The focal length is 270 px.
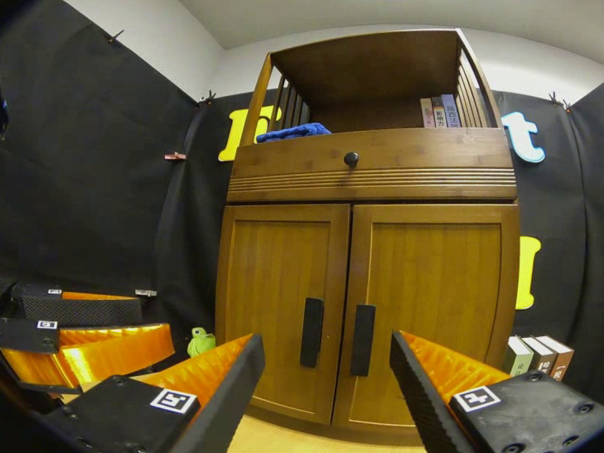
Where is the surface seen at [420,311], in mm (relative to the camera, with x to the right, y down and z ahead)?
(185, 157, 374)

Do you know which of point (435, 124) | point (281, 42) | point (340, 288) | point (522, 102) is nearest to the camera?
point (340, 288)

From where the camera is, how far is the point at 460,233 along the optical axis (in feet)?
1.20

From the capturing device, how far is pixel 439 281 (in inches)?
14.57

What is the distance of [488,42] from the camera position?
1.07m

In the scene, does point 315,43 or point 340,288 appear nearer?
point 340,288

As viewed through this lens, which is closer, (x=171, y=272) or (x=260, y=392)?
(x=260, y=392)

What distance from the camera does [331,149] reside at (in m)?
0.49

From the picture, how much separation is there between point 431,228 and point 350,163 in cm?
18.8

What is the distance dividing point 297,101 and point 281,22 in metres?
1.45

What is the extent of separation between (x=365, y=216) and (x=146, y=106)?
1180mm

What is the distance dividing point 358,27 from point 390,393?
2.37 metres

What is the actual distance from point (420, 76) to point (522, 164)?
56.8 cm

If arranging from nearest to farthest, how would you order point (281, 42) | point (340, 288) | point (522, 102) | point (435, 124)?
point (340, 288)
point (435, 124)
point (522, 102)
point (281, 42)

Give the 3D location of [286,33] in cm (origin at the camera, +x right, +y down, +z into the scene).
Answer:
(-17.9, -182.0, 167.3)

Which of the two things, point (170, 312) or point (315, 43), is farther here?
point (170, 312)

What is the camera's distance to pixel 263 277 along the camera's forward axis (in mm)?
508

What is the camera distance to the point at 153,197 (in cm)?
108.3

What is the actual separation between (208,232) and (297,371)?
2.693 feet

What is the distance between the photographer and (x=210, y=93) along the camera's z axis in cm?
133.1

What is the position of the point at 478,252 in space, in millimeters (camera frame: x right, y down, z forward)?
(274, 49, 349)

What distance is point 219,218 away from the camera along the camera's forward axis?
3.626 ft

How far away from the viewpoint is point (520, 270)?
0.73 metres
